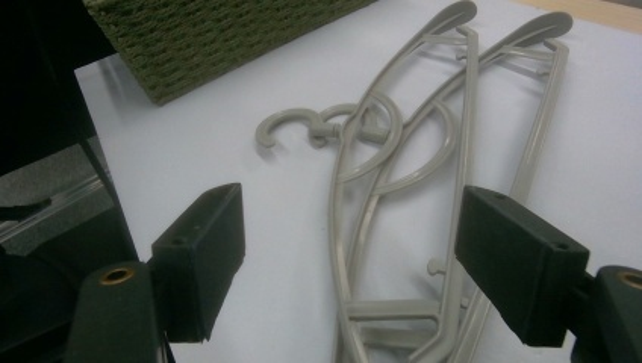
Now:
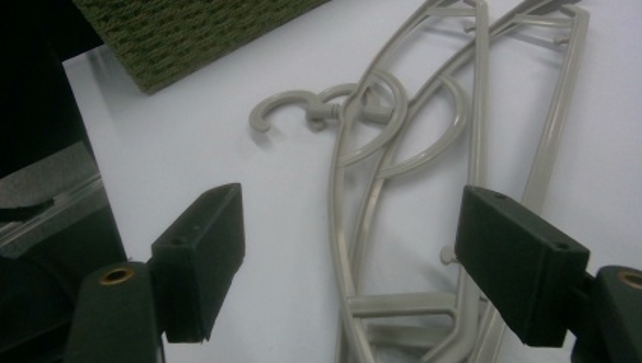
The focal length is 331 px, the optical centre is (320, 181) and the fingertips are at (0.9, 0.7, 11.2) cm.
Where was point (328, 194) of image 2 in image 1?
[328, 208]
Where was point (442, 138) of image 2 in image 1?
[434, 158]
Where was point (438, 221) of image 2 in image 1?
[427, 235]
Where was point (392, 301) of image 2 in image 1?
[385, 307]
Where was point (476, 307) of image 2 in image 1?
[457, 313]
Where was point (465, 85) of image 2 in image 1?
[455, 109]
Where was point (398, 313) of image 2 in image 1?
[390, 318]
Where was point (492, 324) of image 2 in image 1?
[470, 328]
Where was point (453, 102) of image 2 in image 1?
[444, 125]
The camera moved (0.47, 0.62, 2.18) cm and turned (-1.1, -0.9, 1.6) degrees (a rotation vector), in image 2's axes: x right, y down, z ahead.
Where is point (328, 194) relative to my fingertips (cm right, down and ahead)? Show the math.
In image 1: (328, 208)
Lens distortion: small
Without the rotation = (328, 208) rotated by (1.1, 0.9, -1.6) degrees = (334, 201)
Parallax in y = 201 - 194 = 7 px, too small to triangulate
Estimated depth: about 23.3 cm
Right of the camera = (x - centre x) * depth / focal length = (328 - 320) * 23.3 / 331 = 0.6 cm
Down from the camera = (y - centre y) * depth / focal length = (194 - 181) * 23.3 / 331 = 0.9 cm
From the fingertips = (right, down, depth) - fingertips = (0.6, 0.9, 23.3) - (0.9, 0.7, 11.2) = (-0.3, 0.2, 12.1) cm
Between the fingers? no
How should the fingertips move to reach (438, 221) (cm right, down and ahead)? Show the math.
In image 1: (427, 235)
Lens distortion: small
Without the rotation = (427, 235) rotated by (1.1, 0.9, -1.6) degrees = (434, 226)
Parallax in y = 226 - 221 = 5 px, too small to triangulate
Estimated depth: about 20.7 cm
Right of the camera = (x - centre x) * depth / focal length = (438 - 320) * 20.7 / 331 = 7.4 cm
Down from the camera = (y - centre y) * depth / focal length = (221 - 181) * 20.7 / 331 = 2.5 cm
From the fingertips = (right, down, depth) - fingertips = (7.4, 2.5, 20.7) - (0.9, 0.7, 11.2) = (6.5, 1.8, 9.5) cm
Between the fingers? no
